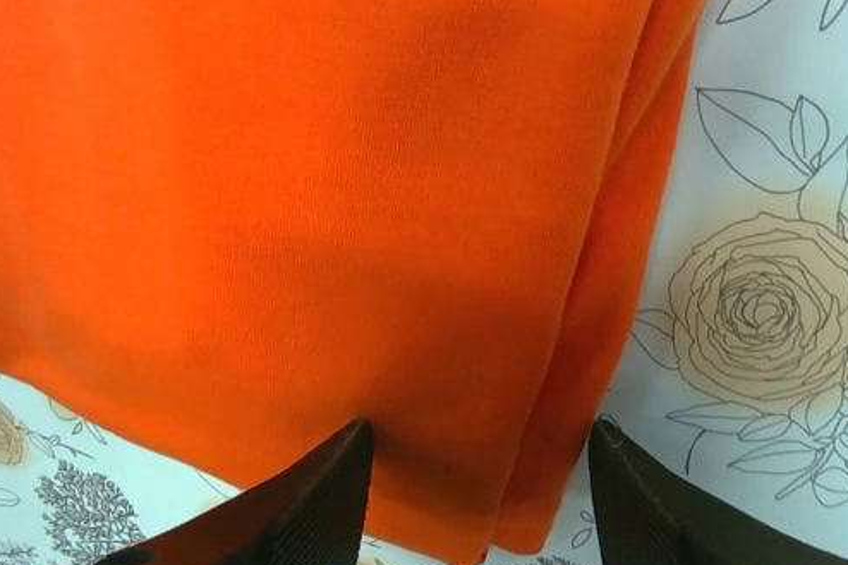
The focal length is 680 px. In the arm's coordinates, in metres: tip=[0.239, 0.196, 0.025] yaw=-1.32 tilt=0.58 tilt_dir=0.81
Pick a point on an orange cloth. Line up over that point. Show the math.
Orange cloth: pixel (275, 186)
Spot straight below the gripper: (478, 436)
Gap right in the image ≈ -0.033 m
Gap up in the image ≈ 0.055 m
Image right, in the arm's axes = (cos(yaw), sin(yaw)) = (cos(-1.32), sin(-1.32)) = (0.248, -0.969)
Image up, in the arm's axes = (-sin(yaw), cos(yaw)) = (0.969, 0.248)
Move = gap right · image right + gap up · image up = -0.033 · (0.248, -0.969) + 0.055 · (0.969, 0.248) = (0.045, 0.046) m
New position = tip + move = (0.239, 0.196) + (0.045, 0.046) = (0.284, 0.242) m
Distance to move = √(0.045² + 0.046²) = 0.064 m
Lined up already (within 0.02 m)? 0.064 ≥ 0.02, so no
